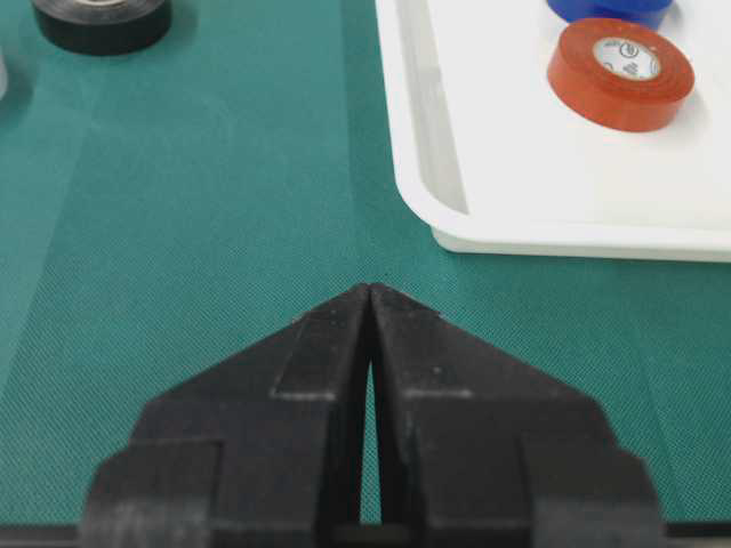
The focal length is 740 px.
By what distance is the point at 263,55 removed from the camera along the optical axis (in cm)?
39.8

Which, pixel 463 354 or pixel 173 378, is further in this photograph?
pixel 173 378

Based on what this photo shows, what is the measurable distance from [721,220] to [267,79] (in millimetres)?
235

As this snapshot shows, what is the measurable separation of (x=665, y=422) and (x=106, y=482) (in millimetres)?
256

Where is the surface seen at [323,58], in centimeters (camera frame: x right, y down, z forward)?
(-2.0, -12.2, 40.1)

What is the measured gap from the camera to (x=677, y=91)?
378 mm

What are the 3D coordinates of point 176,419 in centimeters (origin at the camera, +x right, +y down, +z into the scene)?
(-2.0, 1.4, 7.9)

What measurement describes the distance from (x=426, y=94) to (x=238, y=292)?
16.1 cm

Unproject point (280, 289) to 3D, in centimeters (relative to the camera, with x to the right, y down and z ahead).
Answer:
(-3.3, 0.2, 30.3)

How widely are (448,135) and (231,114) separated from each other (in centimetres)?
10.8

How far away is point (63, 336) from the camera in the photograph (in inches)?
11.00

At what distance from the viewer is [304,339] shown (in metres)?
0.110

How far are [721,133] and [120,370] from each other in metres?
0.326

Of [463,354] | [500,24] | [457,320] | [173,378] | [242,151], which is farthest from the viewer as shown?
[500,24]

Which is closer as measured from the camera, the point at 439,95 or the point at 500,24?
the point at 439,95

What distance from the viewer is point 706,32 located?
1.461ft

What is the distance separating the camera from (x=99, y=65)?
1.244 feet

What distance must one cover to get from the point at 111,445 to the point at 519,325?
0.162 metres

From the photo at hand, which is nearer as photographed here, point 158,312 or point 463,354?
point 463,354

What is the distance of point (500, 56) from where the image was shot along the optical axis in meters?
0.418

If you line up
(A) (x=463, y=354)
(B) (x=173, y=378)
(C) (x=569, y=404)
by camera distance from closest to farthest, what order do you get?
(C) (x=569, y=404), (A) (x=463, y=354), (B) (x=173, y=378)

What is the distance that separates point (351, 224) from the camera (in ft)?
1.077

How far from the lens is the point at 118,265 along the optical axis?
302 mm
